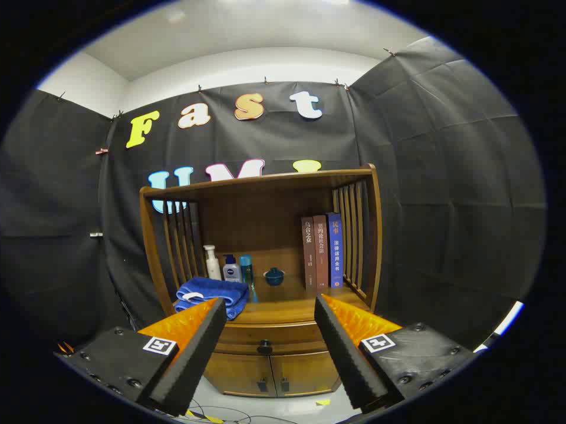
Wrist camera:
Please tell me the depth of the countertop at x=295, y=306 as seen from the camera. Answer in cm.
45.4 cm
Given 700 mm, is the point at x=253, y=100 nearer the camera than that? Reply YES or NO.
NO
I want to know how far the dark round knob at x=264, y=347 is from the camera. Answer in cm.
34.3 cm
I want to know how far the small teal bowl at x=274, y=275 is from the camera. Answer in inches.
23.8 in
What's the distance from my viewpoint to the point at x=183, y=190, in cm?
38.0 cm
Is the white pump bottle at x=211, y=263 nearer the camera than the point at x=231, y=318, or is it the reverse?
The point at x=231, y=318
